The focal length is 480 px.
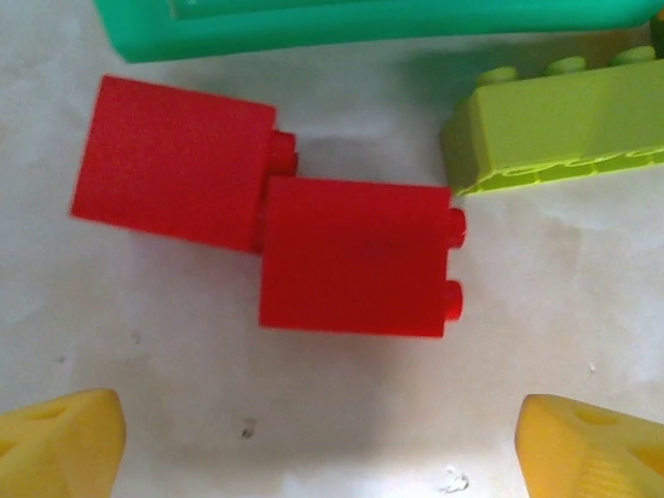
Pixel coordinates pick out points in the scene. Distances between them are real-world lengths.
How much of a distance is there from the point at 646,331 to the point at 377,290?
8.5 centimetres

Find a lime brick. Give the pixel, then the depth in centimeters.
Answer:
(584, 125), 10.2 centimeters

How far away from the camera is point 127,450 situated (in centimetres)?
12.5

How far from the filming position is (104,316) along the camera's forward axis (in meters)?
0.13

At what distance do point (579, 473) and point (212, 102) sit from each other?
0.10 metres

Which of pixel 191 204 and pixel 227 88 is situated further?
pixel 227 88

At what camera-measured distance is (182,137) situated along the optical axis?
0.323ft

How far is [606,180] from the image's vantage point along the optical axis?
0.13 meters

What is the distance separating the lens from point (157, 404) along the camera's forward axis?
12.6 cm

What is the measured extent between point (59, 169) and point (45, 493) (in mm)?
90

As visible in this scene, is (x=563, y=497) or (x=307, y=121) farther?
(x=307, y=121)

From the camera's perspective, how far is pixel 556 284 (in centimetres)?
13.2

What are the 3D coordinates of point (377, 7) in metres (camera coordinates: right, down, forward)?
(0.010, -0.051, 0.099)

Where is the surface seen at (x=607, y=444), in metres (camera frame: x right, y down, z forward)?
(0.041, 0.029, 0.072)

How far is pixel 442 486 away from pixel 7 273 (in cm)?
13.1

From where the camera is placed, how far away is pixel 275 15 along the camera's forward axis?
0.10 m

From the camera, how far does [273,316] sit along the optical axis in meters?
0.10
